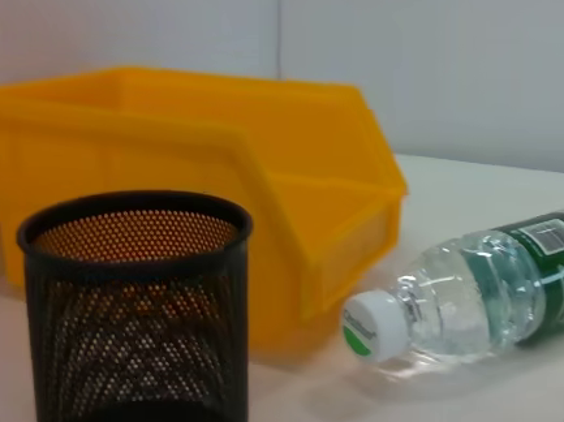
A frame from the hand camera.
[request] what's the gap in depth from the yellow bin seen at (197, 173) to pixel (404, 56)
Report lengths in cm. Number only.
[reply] 41.6
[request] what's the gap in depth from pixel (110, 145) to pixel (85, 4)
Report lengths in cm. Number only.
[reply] 13.9
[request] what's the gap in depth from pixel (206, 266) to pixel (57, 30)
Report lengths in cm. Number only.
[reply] 26.4
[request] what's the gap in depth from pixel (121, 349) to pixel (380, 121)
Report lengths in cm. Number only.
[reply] 56.9
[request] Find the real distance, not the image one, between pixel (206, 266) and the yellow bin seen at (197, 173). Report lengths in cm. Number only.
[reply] 12.8
